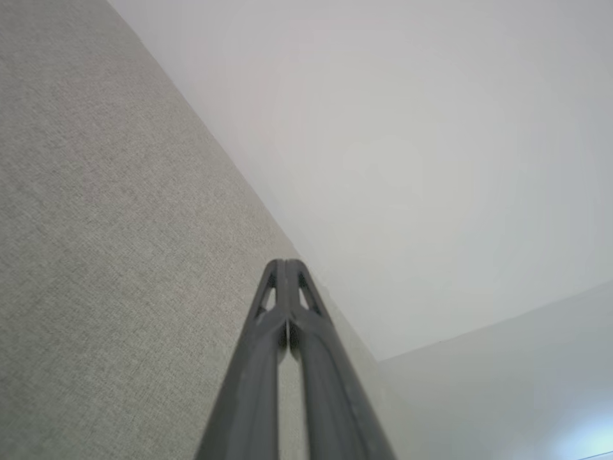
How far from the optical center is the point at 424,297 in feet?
2.61

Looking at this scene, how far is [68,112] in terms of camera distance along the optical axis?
217 millimetres

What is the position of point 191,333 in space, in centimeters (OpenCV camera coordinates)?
(-8.2, 7.4, 22.3)

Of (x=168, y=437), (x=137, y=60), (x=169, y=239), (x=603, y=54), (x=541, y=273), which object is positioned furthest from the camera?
(x=541, y=273)

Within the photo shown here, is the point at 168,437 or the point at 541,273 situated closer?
the point at 168,437

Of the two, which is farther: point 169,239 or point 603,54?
point 603,54

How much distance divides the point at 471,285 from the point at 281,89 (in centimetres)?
61.3

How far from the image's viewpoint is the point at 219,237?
306 millimetres

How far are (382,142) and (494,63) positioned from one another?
8.13 inches

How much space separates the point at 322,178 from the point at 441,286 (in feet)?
1.29

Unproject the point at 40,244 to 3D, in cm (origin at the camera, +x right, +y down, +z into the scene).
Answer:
(-14.5, 0.8, 16.2)

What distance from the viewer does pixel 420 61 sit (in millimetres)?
506

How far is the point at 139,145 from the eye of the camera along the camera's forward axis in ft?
0.88

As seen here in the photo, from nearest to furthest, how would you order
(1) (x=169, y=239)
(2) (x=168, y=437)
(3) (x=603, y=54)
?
(2) (x=168, y=437) < (1) (x=169, y=239) < (3) (x=603, y=54)

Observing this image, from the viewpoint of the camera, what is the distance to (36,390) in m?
0.14

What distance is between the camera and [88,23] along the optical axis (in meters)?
0.30

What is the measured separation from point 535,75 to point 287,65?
398 mm

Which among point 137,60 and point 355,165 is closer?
point 137,60

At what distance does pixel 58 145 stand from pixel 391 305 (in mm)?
769

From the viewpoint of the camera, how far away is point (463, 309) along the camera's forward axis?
810 millimetres

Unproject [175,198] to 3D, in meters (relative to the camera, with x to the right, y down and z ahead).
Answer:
(-0.117, -0.029, 0.275)

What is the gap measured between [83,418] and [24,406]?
2.8cm

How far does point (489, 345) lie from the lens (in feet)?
2.81
